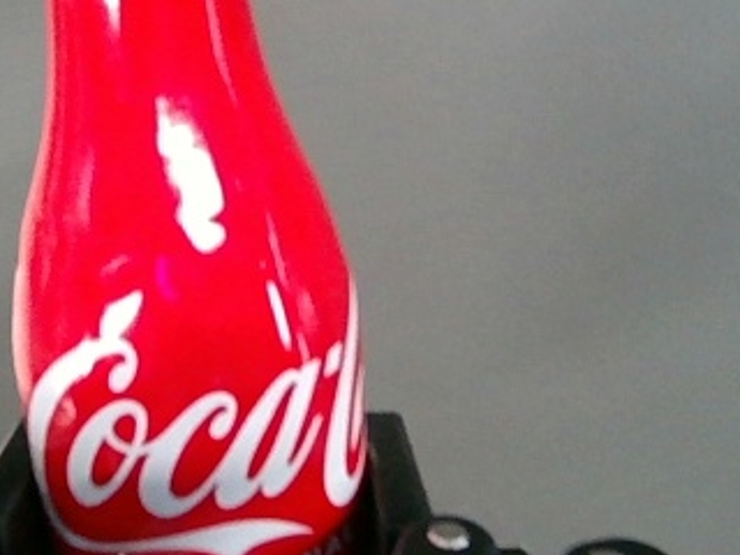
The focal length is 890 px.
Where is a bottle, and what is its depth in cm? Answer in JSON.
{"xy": [183, 327], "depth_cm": 10.5}
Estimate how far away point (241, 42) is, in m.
0.111
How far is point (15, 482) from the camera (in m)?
0.124
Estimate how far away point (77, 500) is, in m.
0.112
